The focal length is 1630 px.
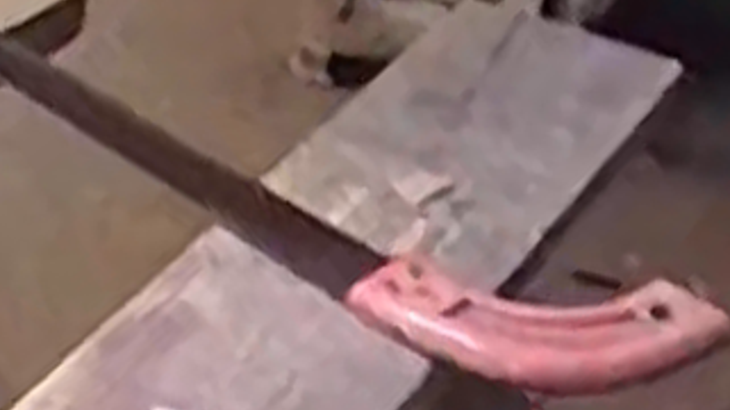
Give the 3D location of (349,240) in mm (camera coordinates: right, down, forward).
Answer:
(-7, 16, 746)

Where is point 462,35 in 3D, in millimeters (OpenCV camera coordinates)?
(53, -92, 894)

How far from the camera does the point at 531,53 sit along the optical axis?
34.20 inches

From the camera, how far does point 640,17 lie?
178.1cm

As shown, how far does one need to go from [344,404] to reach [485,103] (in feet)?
0.74

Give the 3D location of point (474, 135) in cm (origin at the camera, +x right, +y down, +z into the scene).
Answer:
(5.4, -3.4, 81.3)

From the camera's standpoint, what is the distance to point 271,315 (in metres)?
0.70

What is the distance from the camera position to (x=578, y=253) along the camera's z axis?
147.4 centimetres

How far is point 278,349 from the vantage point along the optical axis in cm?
68.6

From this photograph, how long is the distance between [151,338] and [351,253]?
3.94 inches

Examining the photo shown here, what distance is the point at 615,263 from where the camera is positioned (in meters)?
1.45

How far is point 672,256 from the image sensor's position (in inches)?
57.21

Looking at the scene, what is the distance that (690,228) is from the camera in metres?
1.50

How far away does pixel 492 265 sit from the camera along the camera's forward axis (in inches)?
28.76

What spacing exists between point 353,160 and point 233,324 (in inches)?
5.12
